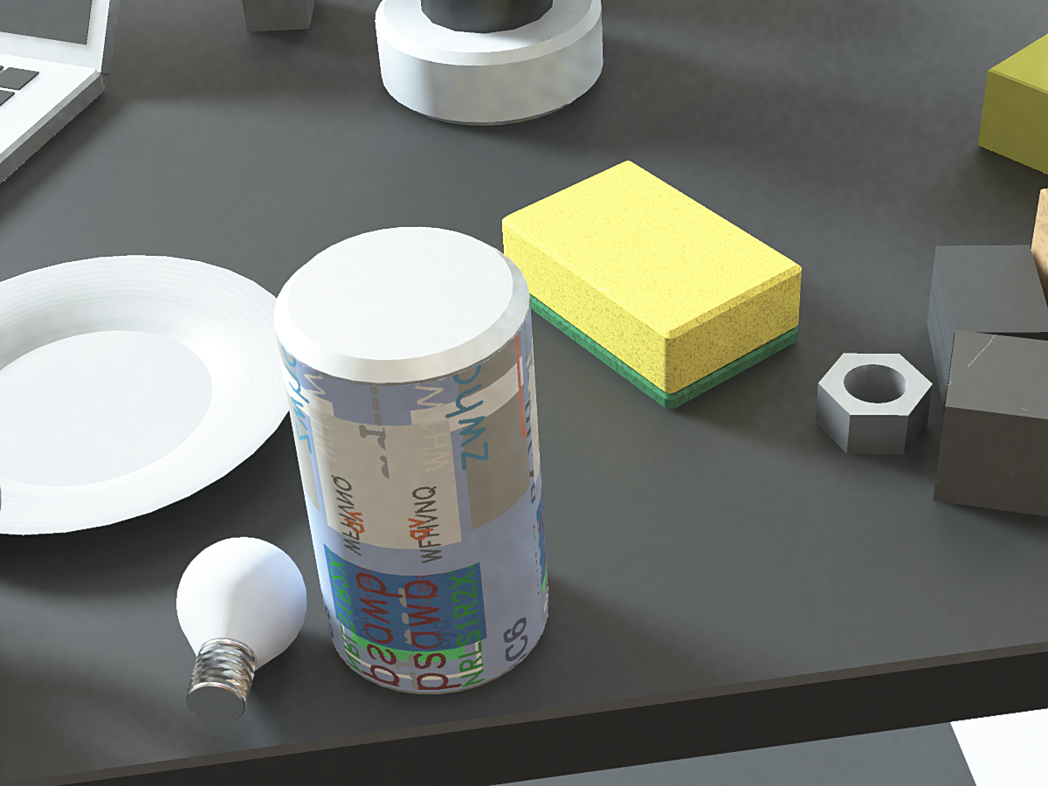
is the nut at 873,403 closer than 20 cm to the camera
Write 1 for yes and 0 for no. 0
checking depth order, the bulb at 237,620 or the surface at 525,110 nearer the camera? bulb at 237,620
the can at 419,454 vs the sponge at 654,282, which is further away sponge
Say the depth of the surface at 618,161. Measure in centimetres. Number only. 72.0
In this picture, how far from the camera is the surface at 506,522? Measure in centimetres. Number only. 46.7
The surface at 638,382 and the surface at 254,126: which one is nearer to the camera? surface at 638,382
